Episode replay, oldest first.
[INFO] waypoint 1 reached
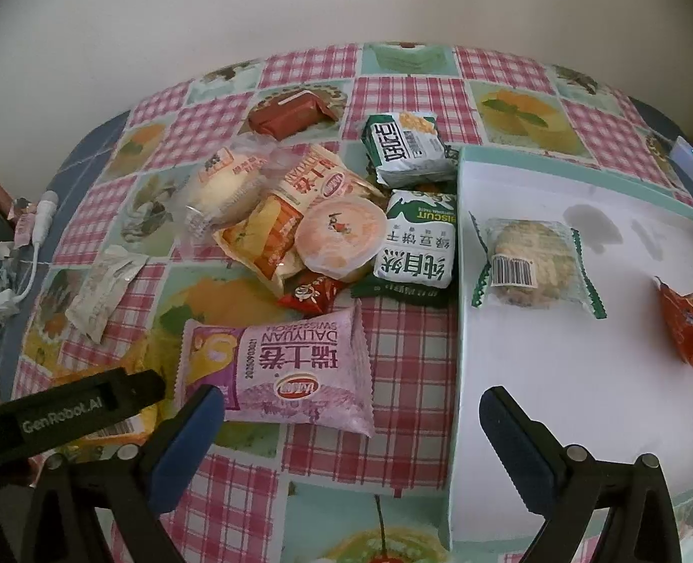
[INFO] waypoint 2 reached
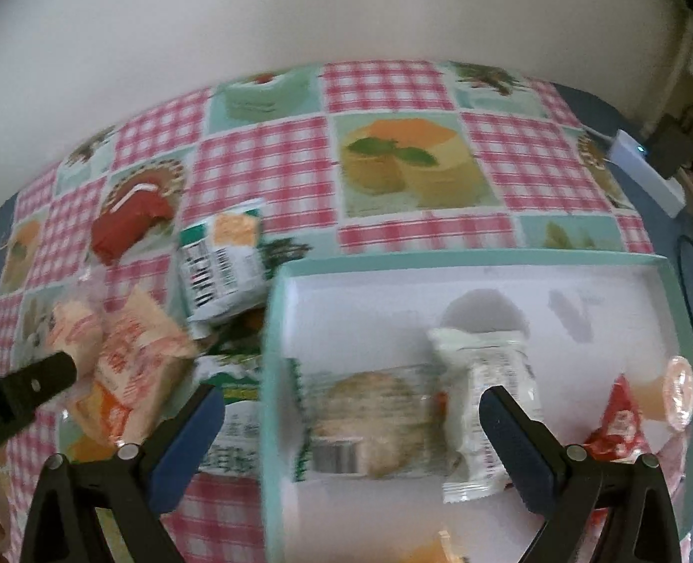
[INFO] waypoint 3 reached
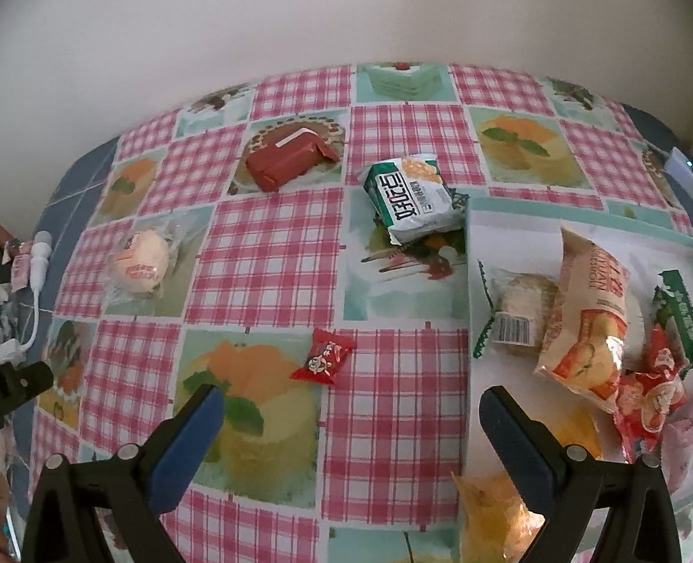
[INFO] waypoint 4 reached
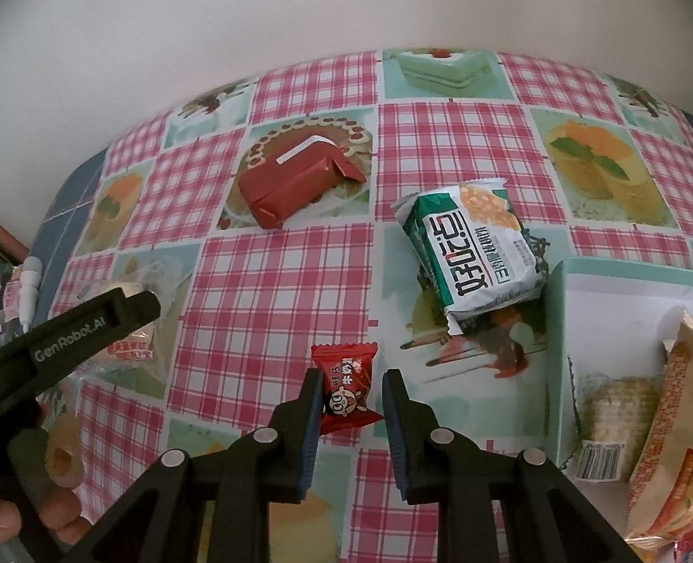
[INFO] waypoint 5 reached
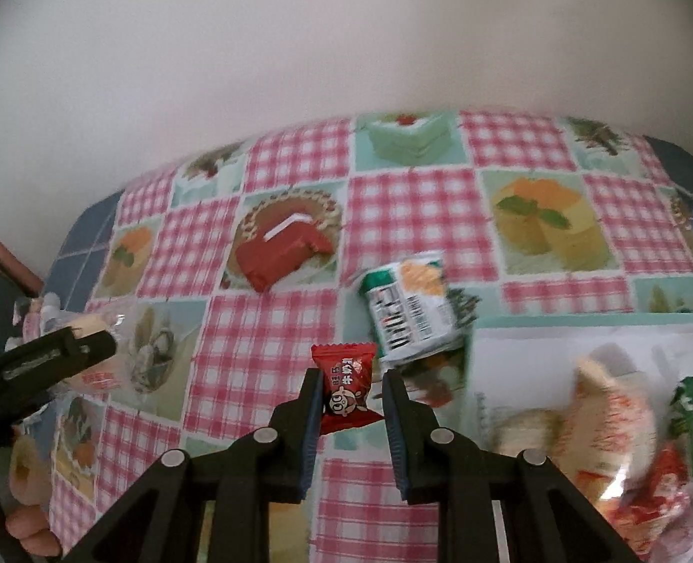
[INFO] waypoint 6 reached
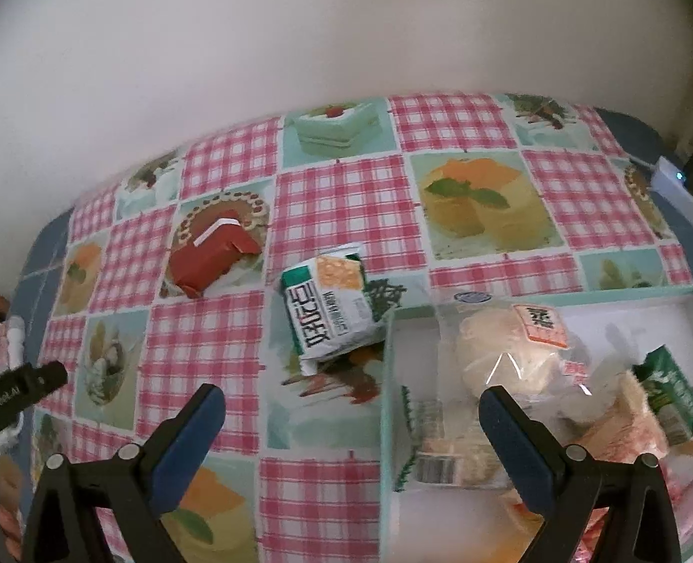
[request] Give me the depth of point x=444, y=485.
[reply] The distance from the camera to point x=444, y=485 is 0.129 meters.
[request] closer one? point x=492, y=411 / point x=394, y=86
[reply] Comparing point x=492, y=411 and point x=394, y=86, the smaller distance from the camera belongs to point x=492, y=411.
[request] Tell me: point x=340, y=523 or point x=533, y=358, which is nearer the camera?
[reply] Between point x=340, y=523 and point x=533, y=358, the one closer to the camera is point x=533, y=358.
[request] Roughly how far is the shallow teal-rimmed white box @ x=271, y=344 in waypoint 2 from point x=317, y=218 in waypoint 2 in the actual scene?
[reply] As the crow flies, the shallow teal-rimmed white box @ x=271, y=344 in waypoint 2 to point x=317, y=218 in waypoint 2 is 0.099 meters.
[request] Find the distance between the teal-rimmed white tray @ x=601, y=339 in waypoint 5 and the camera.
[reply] Seen from the camera, the teal-rimmed white tray @ x=601, y=339 in waypoint 5 lies at a depth of 0.162 meters.
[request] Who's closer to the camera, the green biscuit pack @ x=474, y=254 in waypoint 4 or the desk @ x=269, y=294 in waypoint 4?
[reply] Comparing how far the green biscuit pack @ x=474, y=254 in waypoint 4 and the desk @ x=269, y=294 in waypoint 4 are from the camera, the nearer is the green biscuit pack.
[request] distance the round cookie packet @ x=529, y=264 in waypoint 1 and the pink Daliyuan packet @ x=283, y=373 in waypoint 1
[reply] The distance of the round cookie packet @ x=529, y=264 in waypoint 1 from the pink Daliyuan packet @ x=283, y=373 in waypoint 1 is about 0.137 meters.
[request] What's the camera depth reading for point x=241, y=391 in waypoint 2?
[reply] Point x=241, y=391 in waypoint 2 appears at a camera distance of 0.134 meters.
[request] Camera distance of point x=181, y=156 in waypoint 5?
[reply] Point x=181, y=156 in waypoint 5 is at a depth of 0.424 meters.
